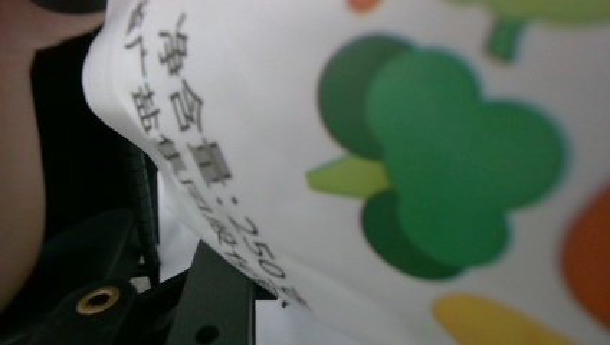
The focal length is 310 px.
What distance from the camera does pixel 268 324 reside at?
16.1 cm

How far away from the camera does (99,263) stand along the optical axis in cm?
21.5

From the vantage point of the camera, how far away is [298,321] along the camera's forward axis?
0.154 m

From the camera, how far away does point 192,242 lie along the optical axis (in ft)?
0.788

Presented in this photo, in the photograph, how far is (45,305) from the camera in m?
0.194

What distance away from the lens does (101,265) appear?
8.41 inches

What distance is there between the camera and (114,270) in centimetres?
21.1

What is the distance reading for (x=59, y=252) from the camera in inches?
8.89
